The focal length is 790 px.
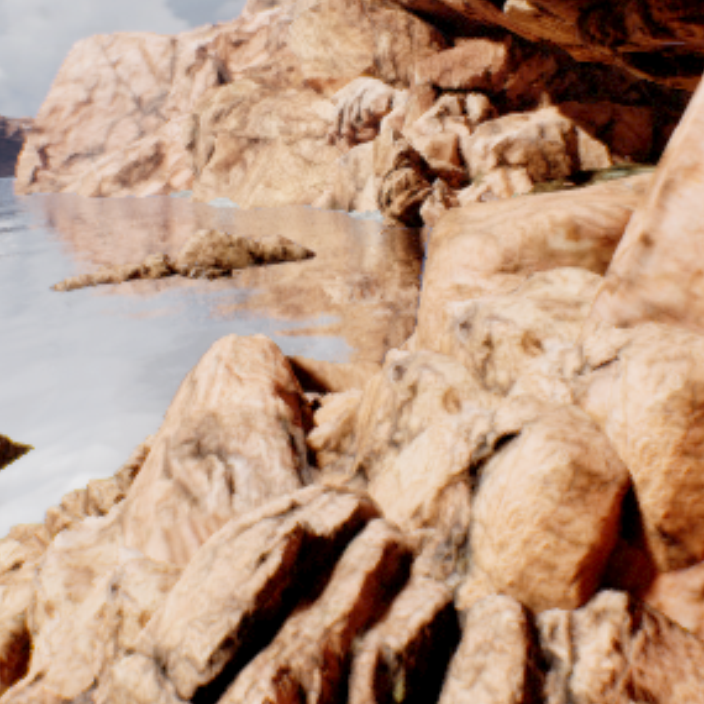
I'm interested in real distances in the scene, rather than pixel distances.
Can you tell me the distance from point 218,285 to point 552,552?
40444 millimetres

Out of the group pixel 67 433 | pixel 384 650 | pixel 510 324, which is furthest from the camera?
pixel 67 433

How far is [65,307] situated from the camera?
43.9 meters

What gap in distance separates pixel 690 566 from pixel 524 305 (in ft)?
11.6

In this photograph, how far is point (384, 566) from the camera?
30.2 feet

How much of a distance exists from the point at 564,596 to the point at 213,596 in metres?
3.58

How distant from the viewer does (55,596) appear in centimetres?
1173

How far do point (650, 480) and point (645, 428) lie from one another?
0.54 m

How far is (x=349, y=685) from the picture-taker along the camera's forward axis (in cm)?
834

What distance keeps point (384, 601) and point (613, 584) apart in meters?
2.47

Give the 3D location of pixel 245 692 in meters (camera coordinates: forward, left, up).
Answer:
(7.79, 0.97, -2.95)

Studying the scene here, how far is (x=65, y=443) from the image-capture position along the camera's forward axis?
83.3ft

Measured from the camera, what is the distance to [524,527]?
8740mm

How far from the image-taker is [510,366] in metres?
10.5

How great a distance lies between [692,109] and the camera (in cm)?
880

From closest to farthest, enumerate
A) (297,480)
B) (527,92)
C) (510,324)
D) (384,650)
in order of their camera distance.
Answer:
(384,650) → (510,324) → (297,480) → (527,92)

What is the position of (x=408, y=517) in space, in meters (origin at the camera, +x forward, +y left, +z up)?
(10.00, -0.67, -1.86)

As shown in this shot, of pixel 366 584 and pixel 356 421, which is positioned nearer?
pixel 366 584

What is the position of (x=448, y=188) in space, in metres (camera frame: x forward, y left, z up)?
(67.83, -8.43, 14.63)

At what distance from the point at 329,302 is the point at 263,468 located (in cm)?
3032

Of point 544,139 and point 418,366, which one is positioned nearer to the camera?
point 418,366

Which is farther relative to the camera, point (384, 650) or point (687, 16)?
point (687, 16)

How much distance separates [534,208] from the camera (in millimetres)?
12346
